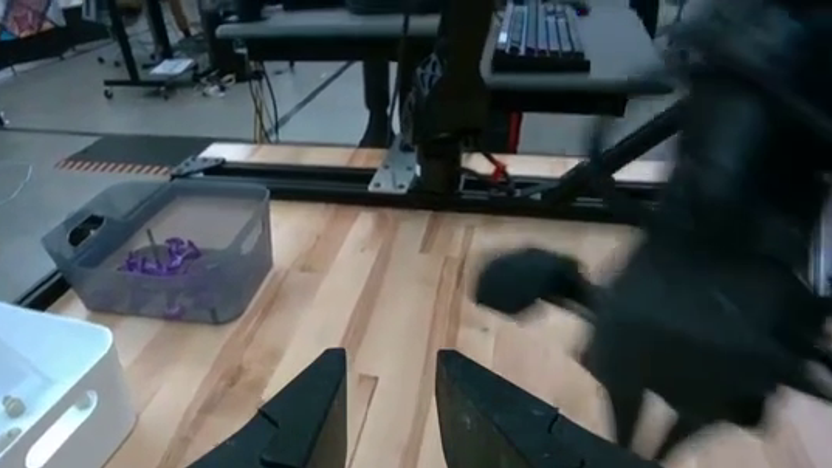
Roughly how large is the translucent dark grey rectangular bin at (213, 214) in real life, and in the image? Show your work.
Real span ≈ 21.3 cm
Opposite edges: (47, 251), (271, 251)
Span in pixels = 271 − 47 = 224 px
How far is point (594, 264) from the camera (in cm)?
50.6
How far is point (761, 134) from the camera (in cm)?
17.2
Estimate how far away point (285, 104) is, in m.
3.613
